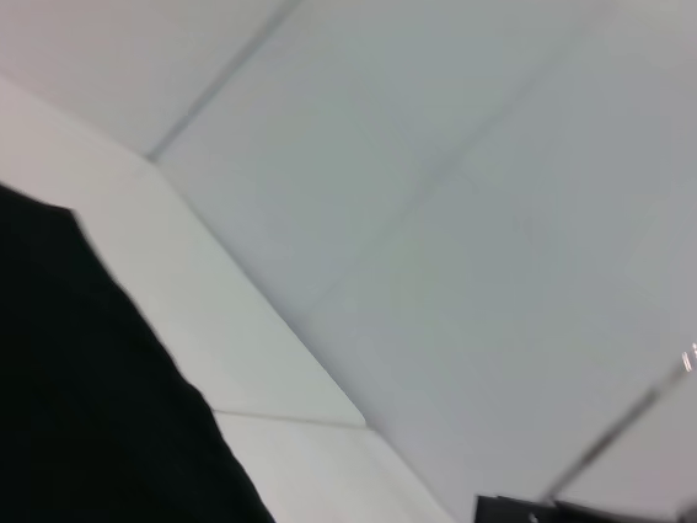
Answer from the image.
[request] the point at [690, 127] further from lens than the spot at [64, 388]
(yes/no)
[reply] yes
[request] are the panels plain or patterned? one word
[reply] plain
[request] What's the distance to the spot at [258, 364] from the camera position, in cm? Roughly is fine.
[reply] 80 cm
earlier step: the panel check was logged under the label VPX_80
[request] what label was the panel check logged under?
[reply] it was logged under VPX_80.
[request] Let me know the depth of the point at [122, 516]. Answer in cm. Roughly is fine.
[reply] 42 cm
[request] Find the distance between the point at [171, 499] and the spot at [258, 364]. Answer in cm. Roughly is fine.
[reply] 34 cm
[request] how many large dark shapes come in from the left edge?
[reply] just one
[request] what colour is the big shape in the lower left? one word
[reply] black
